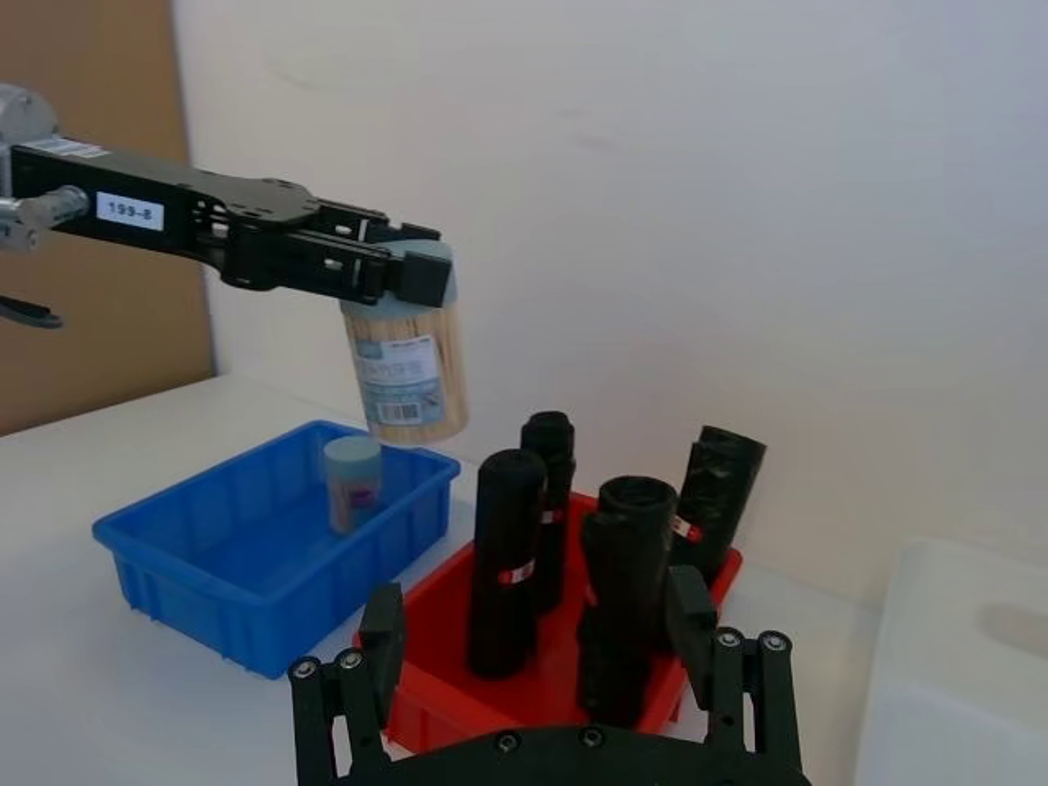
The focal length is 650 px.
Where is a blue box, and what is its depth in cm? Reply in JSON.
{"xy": [231, 555], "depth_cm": 54.6}
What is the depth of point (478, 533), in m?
0.399
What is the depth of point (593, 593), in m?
0.389
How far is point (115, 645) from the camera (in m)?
0.452
